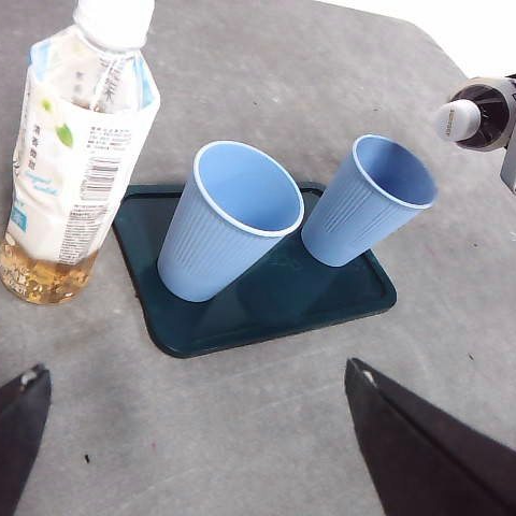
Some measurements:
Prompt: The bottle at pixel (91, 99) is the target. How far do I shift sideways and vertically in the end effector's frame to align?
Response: 5.1 centimetres left and 6.1 centimetres up.

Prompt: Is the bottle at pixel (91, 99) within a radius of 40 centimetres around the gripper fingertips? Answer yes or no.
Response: Yes.

